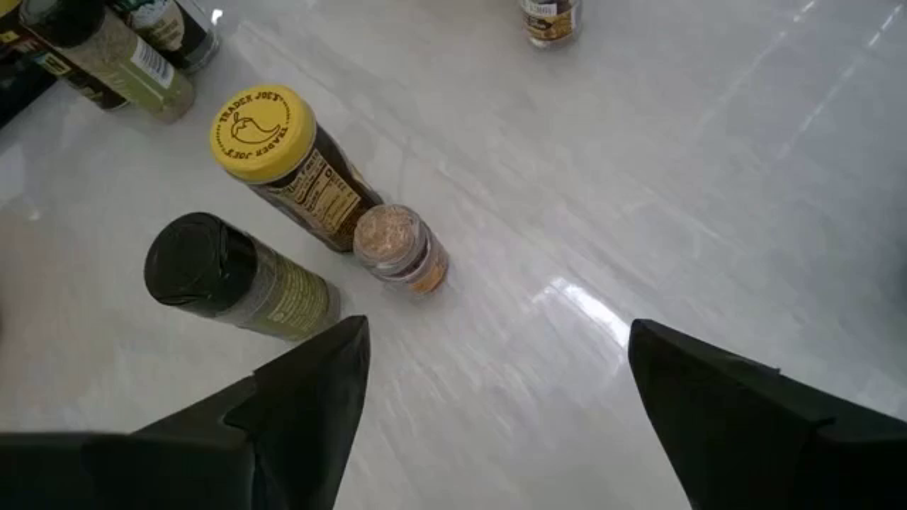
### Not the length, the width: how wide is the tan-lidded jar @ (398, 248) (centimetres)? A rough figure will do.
4

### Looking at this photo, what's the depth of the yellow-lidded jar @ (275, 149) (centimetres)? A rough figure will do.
21

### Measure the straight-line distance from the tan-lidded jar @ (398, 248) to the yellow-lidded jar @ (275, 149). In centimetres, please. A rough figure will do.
7

